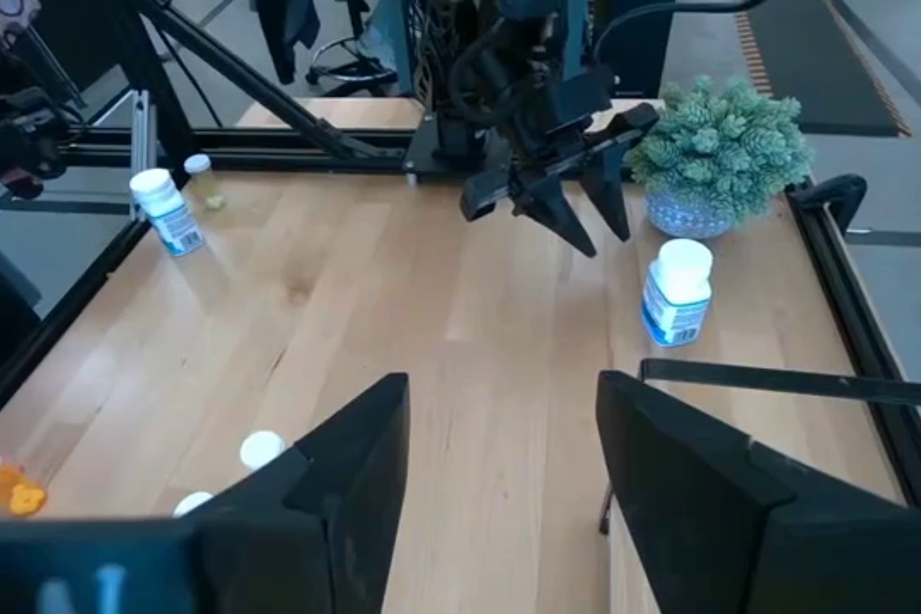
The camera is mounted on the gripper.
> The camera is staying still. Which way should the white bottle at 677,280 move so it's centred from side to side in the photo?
left
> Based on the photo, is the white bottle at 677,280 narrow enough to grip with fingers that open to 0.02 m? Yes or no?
No.
